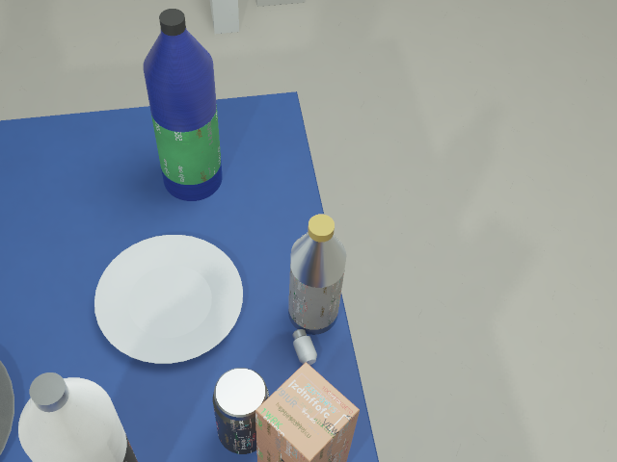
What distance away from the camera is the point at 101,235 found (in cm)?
114.1

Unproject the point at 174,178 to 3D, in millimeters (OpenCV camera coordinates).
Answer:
(-191, -75, 1143)

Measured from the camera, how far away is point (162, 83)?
98.5 cm

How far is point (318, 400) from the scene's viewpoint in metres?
0.801

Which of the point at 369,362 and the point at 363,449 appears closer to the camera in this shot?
the point at 363,449

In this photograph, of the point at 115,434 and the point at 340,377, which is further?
the point at 340,377

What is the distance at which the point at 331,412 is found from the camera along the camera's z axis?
0.794 metres

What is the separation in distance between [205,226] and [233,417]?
358 mm

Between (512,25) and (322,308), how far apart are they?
67.73 inches

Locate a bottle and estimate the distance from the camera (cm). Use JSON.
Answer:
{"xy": [316, 277], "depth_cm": 94.4}

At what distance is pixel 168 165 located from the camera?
112.3cm

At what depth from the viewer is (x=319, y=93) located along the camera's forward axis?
2.258 meters

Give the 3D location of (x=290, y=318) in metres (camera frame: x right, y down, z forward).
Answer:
(-0.024, 0.116, 1.070)

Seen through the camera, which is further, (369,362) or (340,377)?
(369,362)

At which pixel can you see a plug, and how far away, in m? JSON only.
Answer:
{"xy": [304, 346], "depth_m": 1.031}

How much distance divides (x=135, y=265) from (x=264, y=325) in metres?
0.199

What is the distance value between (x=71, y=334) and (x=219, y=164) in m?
0.314

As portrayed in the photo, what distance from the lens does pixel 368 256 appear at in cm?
196.4

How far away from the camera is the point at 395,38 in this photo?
2.396 metres
